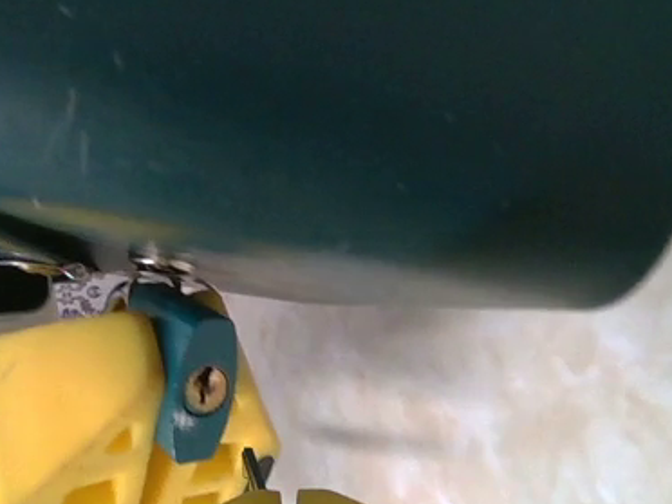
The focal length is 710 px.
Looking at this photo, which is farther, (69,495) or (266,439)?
(266,439)

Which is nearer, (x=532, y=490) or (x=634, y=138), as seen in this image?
(x=634, y=138)

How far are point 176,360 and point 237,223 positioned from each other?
0.059 m

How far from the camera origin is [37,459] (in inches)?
4.34

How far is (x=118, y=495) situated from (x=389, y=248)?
0.276ft

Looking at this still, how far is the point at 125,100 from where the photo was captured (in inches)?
2.03

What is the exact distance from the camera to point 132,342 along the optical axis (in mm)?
115

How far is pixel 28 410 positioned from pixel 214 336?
0.033 metres

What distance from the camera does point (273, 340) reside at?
13.70 inches

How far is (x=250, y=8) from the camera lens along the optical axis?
2.07 inches

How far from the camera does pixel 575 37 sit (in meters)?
0.061

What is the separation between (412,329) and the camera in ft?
0.741

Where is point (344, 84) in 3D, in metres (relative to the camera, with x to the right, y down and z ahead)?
(0.001, -0.013, 0.055)

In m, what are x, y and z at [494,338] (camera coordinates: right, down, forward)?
(0.041, 0.023, 0.188)

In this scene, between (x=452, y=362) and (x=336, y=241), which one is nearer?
(x=336, y=241)

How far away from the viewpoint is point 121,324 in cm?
11.7

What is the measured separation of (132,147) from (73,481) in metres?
0.078

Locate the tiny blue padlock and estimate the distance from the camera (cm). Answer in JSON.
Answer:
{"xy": [183, 358], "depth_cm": 11.2}
